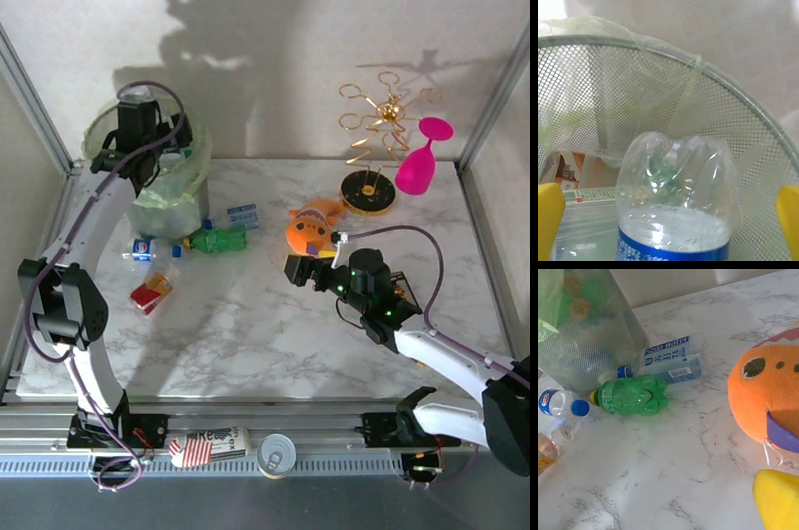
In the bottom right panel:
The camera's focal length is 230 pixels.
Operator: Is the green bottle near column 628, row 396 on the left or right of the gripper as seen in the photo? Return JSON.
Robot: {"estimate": "left"}
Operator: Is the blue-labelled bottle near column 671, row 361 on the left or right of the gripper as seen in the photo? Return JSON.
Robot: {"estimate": "right"}
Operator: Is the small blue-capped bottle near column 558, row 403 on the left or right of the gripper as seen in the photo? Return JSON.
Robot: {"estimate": "left"}
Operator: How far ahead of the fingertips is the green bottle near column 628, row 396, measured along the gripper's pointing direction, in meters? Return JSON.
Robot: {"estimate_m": 0.231}
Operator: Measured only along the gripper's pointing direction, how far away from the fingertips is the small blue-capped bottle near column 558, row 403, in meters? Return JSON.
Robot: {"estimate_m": 0.320}
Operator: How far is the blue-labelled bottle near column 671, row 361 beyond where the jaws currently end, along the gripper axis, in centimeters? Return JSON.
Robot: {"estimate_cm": 25.3}
